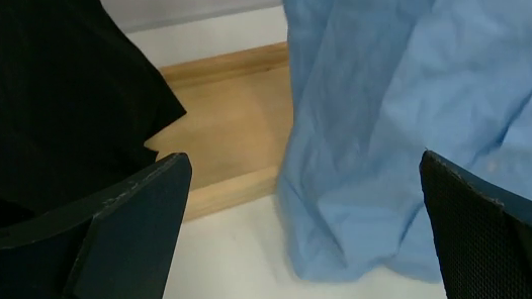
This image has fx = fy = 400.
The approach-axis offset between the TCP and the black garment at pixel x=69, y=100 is 5.1 in.
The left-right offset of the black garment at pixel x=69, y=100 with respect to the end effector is 7.5 in to the left.
